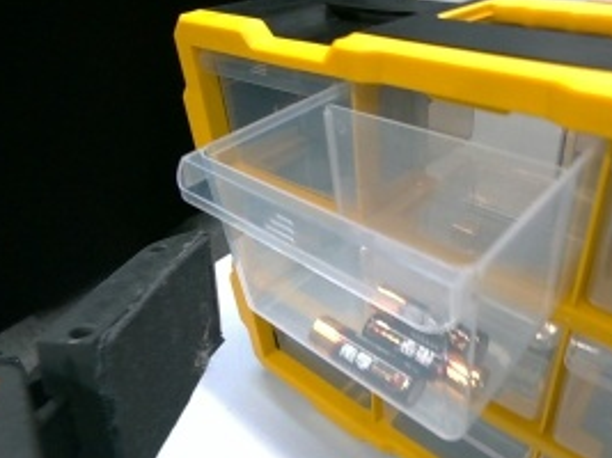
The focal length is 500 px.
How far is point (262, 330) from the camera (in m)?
0.433
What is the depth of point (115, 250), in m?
1.423
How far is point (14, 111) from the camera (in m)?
1.088
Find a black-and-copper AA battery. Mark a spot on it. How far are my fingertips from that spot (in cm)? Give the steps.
Where the fingertips would meet: at (418, 250), depth ≈ 11.2 cm
Black-and-copper AA battery: at (335, 340), depth ≈ 18.7 cm
Forward = object depth − fingertip depth = 18.7 − 11.2 = 7.5 cm
Right of the fingertips ≈ -2.5 cm
Down from the fingertips ≈ 3.8 cm
Distance = √(forward² + right² + down²) = √(7.5² + (-2.5)² + 3.8²) = 8.8 cm
